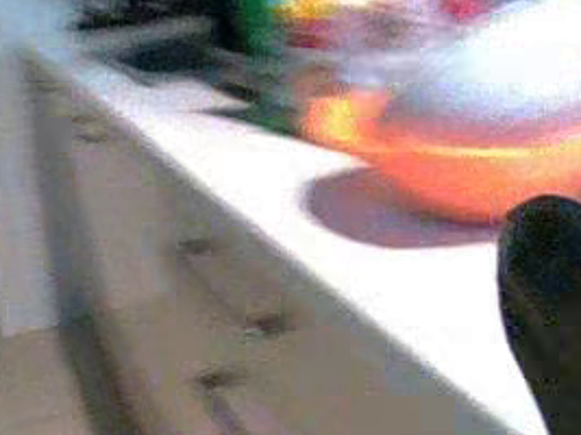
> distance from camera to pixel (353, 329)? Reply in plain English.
From the viewpoint of this photo, pixel (353, 329) is 17.8 inches away.
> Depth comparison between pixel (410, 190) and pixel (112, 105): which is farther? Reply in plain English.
Given pixel (410, 190) and pixel (112, 105), the farther one from the lens is pixel (112, 105).
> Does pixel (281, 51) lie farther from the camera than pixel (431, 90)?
yes
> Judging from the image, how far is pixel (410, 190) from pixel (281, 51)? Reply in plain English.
Taking depth into account, pixel (410, 190) and pixel (281, 51) are 10.2 inches apart.
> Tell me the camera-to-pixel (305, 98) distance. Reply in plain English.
From the lens, pixel (305, 98) is about 27.0 inches away.
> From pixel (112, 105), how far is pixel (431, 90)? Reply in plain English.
Between pixel (112, 105) and pixel (431, 90), the distance is 24.7 inches.
